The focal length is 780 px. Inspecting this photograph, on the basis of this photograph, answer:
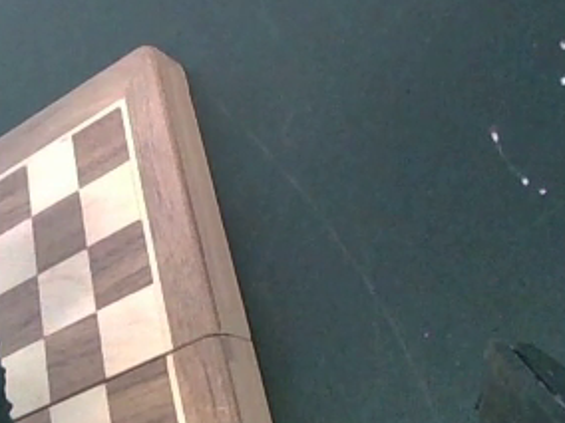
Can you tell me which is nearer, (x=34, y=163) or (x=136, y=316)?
(x=136, y=316)

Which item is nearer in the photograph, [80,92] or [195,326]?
[195,326]

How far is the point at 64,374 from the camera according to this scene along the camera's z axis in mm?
324

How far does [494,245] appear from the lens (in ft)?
0.91

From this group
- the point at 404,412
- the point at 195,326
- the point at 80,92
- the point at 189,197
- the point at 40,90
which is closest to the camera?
the point at 404,412

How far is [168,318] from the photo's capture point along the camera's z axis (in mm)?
305

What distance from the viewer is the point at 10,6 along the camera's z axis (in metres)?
0.46

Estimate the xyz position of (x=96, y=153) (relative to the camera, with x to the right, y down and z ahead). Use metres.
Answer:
(-0.085, -0.026, 0.351)

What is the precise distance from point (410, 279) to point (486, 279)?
0.088 ft

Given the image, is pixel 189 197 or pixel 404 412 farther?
pixel 189 197

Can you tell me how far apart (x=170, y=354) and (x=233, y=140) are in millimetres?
99

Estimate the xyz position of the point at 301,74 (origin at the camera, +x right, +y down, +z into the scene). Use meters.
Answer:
(0.008, -0.060, 0.336)

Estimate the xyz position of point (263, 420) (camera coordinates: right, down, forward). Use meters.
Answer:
(-0.007, 0.075, 0.294)

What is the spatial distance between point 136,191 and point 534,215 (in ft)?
0.52

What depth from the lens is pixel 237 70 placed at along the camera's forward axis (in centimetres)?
35.4

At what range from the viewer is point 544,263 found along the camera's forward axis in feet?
0.88

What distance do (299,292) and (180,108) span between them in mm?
101

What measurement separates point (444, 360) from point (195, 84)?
171mm

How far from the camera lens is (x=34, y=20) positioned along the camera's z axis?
0.44m

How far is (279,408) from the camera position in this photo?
301 mm

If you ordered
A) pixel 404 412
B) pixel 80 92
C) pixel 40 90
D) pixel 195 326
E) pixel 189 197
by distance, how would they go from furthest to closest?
pixel 40 90 > pixel 80 92 > pixel 189 197 > pixel 195 326 > pixel 404 412

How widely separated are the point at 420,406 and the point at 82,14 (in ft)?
0.91

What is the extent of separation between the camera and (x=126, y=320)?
31.5 cm
